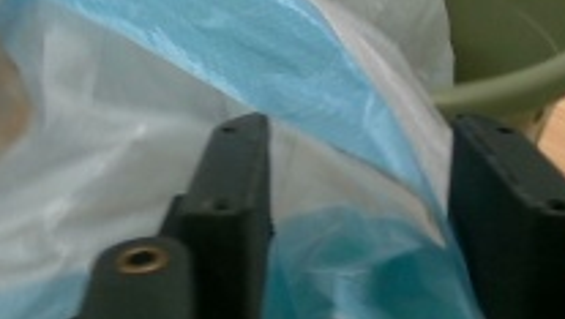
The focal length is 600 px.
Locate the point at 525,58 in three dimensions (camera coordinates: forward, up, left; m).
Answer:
(0.269, 0.047, -0.113)

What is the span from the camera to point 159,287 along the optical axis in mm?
62

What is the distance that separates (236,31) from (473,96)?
7.5 cm

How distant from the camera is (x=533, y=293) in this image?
7.2 cm

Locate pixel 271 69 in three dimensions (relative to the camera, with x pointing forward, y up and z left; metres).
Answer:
(0.118, 0.018, 0.002)

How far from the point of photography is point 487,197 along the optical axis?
3.25 inches

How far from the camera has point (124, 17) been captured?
0.402ft

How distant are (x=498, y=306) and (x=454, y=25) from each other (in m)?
0.249

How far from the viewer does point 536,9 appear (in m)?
0.256

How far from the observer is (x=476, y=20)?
0.292 m

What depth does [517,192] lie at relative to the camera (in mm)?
74

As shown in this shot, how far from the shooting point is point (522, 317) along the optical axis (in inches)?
2.89

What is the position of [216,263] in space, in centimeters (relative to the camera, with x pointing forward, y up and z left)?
(7.2, -1.2, 0.8)

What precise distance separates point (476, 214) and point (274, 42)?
53 mm

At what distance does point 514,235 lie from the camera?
2.93 inches
